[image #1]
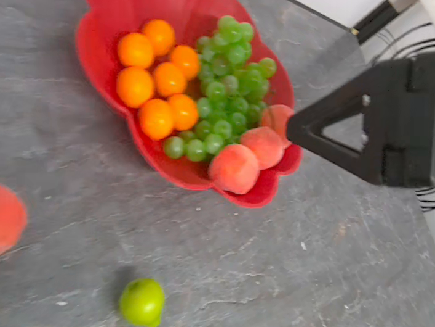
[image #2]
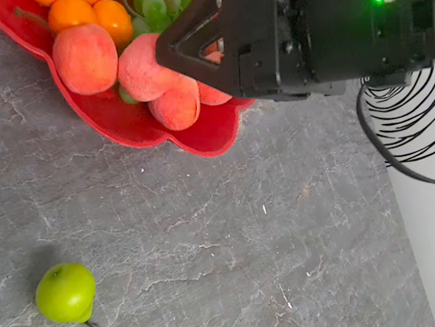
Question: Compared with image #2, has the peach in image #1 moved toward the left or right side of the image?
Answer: right

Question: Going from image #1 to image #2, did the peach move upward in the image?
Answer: yes

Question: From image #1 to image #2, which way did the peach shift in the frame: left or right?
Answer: left

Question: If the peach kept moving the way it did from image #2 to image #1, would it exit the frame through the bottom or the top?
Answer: the bottom

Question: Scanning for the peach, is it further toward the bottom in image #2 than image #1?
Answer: no

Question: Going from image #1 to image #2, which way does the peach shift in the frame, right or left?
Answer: left

